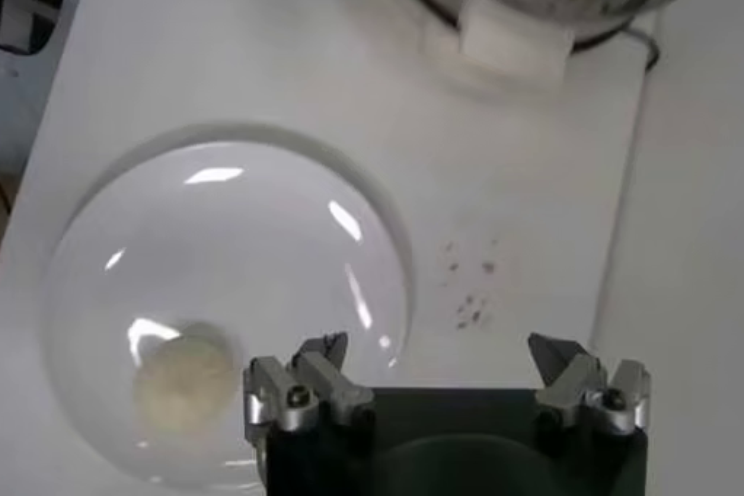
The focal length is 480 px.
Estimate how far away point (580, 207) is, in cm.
57.0
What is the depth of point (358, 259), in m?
0.482
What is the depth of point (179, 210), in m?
0.437
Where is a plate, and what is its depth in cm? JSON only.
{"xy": [229, 249], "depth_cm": 45.4}
